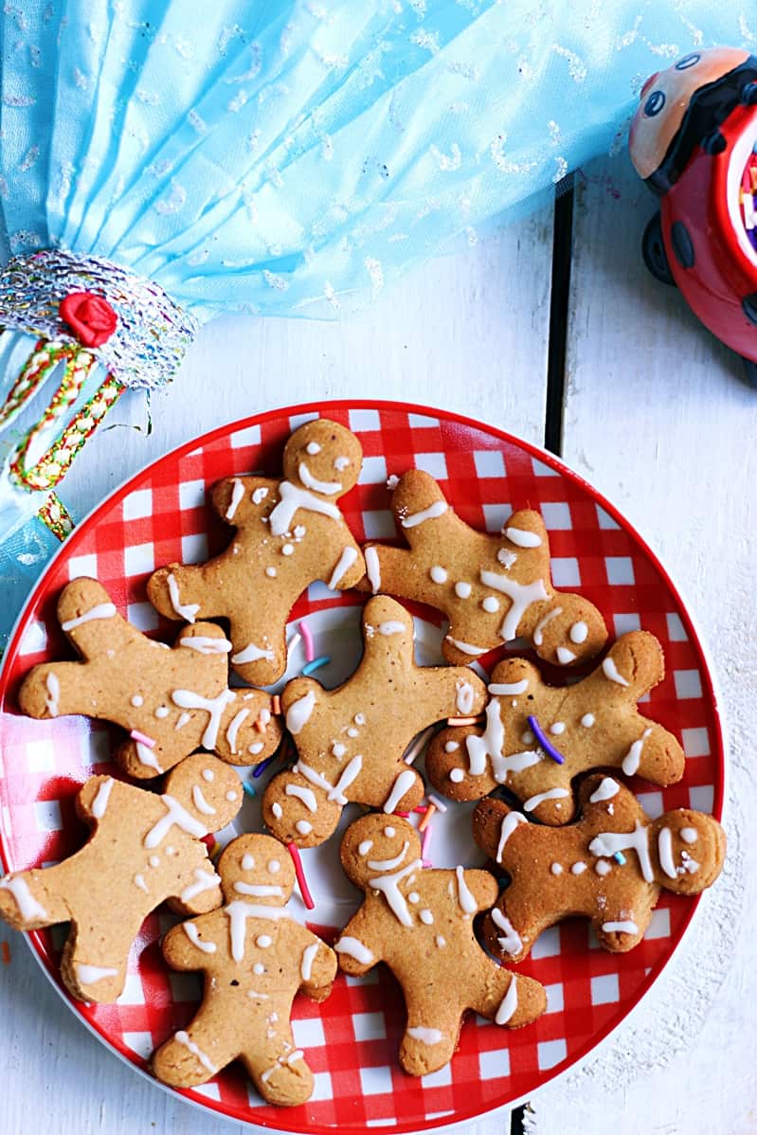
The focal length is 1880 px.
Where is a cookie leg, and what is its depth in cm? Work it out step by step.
Location: (193, 1053)
Opposite edges: (156, 1077), (231, 1031)
Size in pixels = √((231 − 156)² + (1077 − 1031)²) = 88 px
Physical size ≈ 2.7 cm
Depth = focal length × physical size / size in pixels = 1880 × 2.7 / 88 = 57.7 cm
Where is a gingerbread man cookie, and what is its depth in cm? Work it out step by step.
Location: (247, 979)
Opposite edges: (261, 836), (261, 1094)
Size in pixels = 1094 − 836 = 258 px
Physical size ≈ 7.9 cm
Depth = focal length × physical size / size in pixels = 1880 × 7.9 / 258 = 57.6 cm
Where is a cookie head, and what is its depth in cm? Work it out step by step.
Location: (688, 850)
Opposite edges: (682, 808), (693, 893)
Size in pixels = √((693 − 682)² + (893 − 808)²) = 86 px
Physical size ≈ 2.6 cm
Depth = focal length × physical size / size in pixels = 1880 × 2.6 / 86 = 56.8 cm
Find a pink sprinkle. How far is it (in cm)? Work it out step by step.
Location: (301, 875)
Opposite edges: (291, 843), (311, 909)
Size in pixels = √((311 − 291)² + (909 − 843)²) = 69 px
Physical size ≈ 2.2 cm
Depth = focal length × physical size / size in pixels = 1880 × 2.2 / 69 = 59.9 cm
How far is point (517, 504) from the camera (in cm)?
59.3
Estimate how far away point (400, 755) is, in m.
0.585
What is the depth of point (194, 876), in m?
0.572
